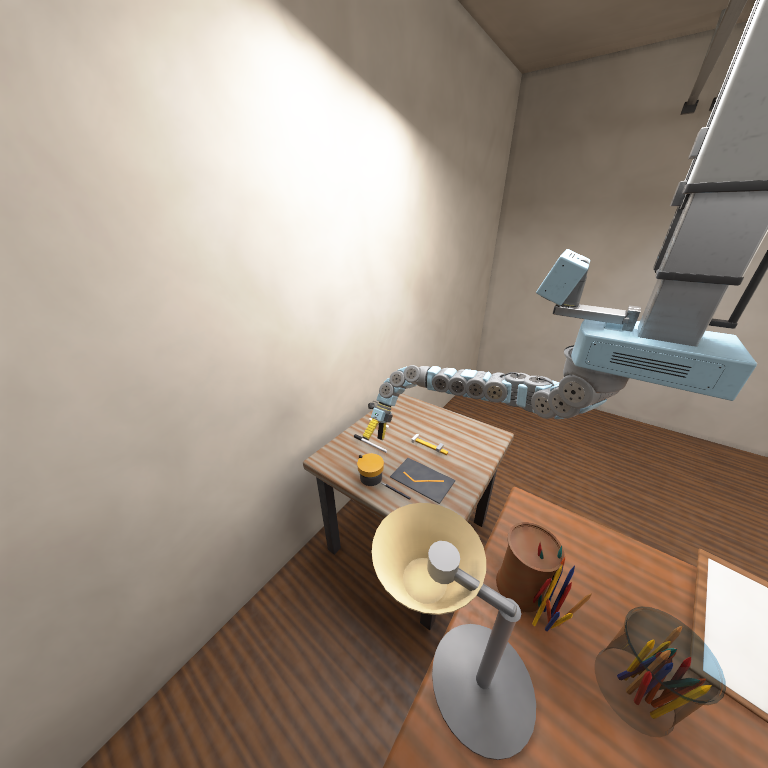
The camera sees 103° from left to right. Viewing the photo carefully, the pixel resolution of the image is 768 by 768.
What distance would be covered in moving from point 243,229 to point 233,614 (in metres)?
1.841

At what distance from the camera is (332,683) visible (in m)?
1.360

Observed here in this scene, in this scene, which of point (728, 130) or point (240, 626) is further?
point (240, 626)

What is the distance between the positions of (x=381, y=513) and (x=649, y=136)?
3.237m

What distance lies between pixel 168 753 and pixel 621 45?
4607mm

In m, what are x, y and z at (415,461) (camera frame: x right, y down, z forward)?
(0.156, 0.383, 1.509)

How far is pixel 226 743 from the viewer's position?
1208 millimetres

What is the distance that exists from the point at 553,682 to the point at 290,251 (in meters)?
1.634

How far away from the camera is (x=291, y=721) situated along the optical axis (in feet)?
4.130

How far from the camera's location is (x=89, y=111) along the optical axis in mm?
720

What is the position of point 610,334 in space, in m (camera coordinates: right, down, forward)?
(0.559, -0.122, 0.753)

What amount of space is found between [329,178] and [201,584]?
187.4 cm

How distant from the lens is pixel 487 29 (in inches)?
75.11

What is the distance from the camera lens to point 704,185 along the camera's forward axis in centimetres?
56.9

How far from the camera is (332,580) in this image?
68.54 inches

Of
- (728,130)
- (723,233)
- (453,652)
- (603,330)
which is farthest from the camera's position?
(453,652)

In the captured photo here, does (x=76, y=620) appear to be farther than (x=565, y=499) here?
No

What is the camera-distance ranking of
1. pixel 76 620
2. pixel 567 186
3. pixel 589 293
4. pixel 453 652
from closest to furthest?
pixel 453 652
pixel 76 620
pixel 567 186
pixel 589 293

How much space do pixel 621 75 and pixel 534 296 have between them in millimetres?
1637

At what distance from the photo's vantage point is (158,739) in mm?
1219

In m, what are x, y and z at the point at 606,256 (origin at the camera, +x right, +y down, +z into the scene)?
(1.949, -1.117, 2.674)

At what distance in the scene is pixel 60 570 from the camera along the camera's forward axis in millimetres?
929

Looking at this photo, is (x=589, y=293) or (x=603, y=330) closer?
(x=603, y=330)
